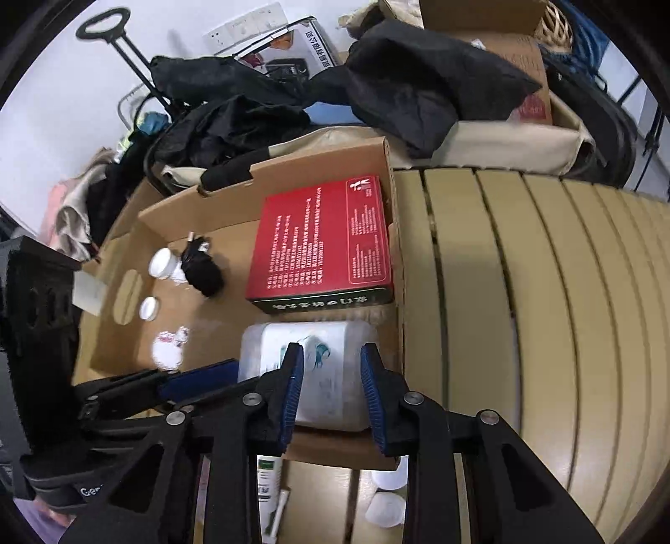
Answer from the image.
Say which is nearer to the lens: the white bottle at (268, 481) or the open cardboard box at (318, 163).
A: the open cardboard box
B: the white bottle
B: the white bottle
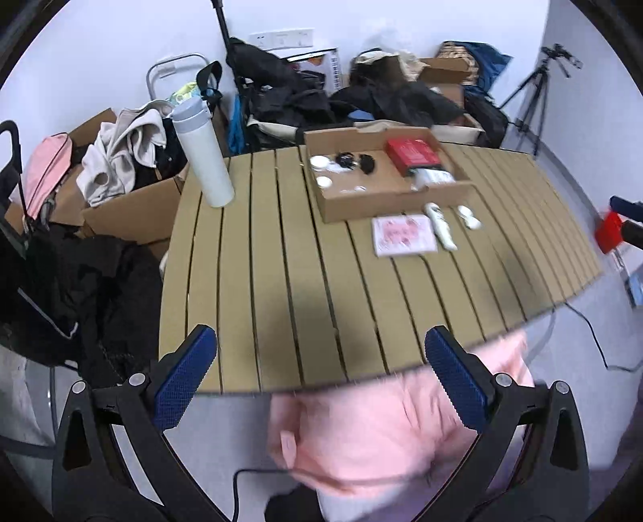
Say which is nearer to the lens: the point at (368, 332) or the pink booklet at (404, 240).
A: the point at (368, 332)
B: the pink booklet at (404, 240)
A: the point at (368, 332)
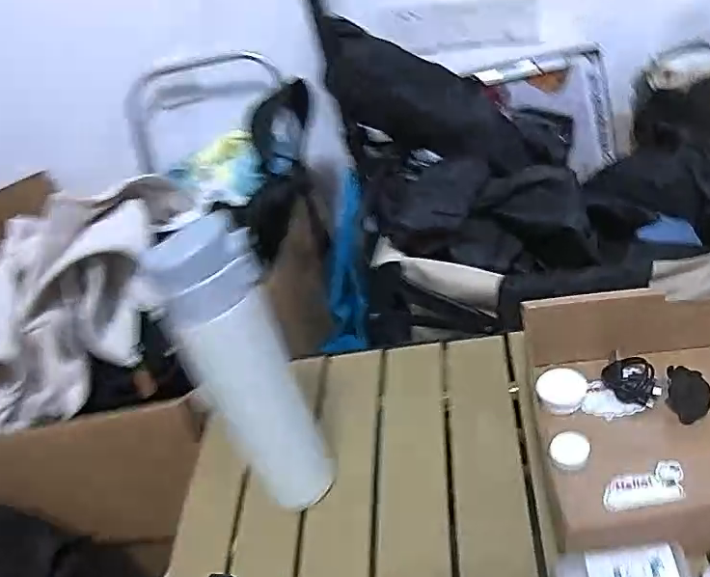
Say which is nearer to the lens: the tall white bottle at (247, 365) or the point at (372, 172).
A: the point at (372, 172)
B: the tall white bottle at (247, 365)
B: the tall white bottle at (247, 365)
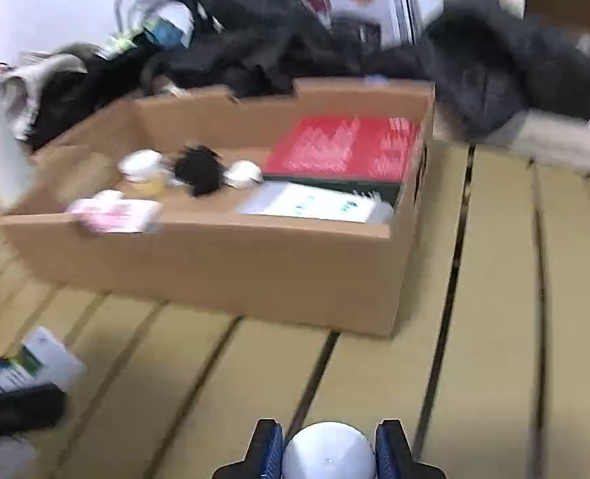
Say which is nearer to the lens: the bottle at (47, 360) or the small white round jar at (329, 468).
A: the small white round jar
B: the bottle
A: the small white round jar
